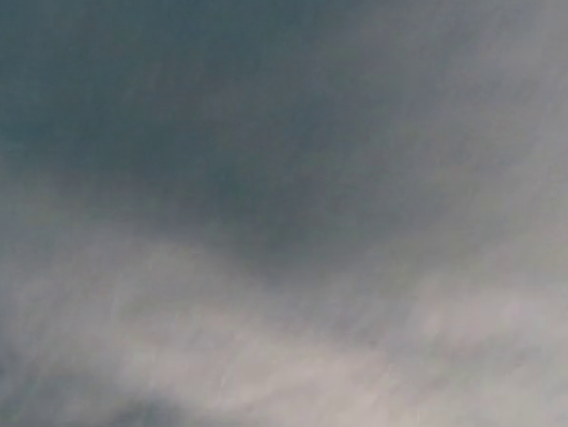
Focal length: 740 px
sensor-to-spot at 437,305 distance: 12.1 cm
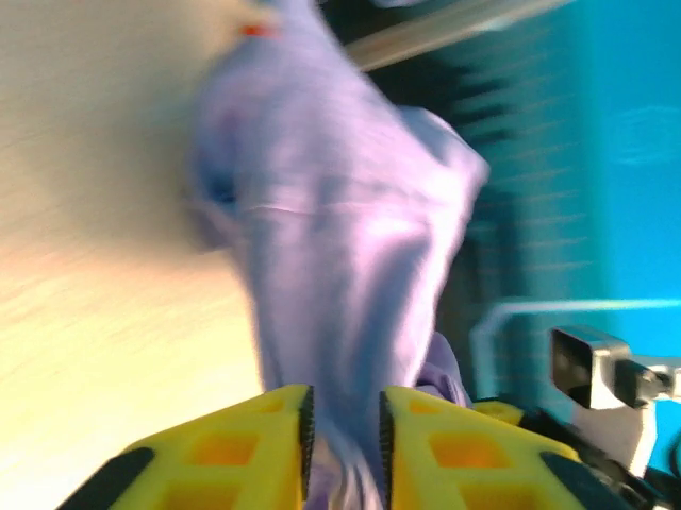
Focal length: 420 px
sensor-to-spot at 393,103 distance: 78.3 cm
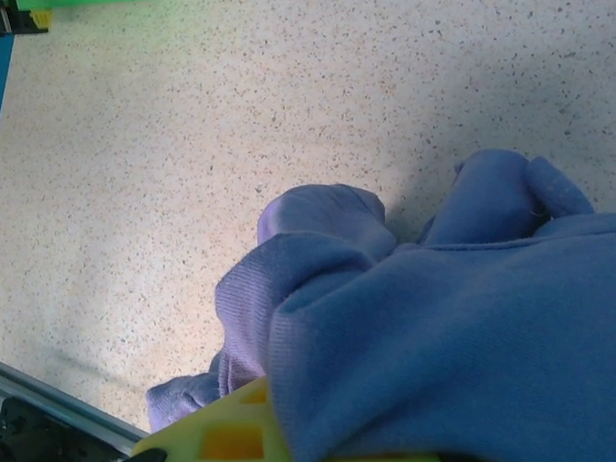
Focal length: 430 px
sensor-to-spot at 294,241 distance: 8.9 cm
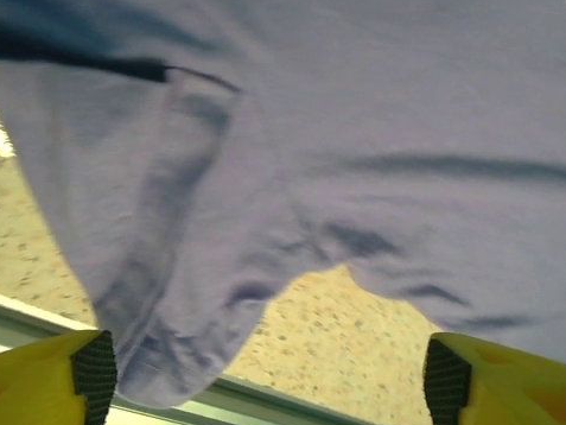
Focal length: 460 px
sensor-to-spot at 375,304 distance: 27.2 cm
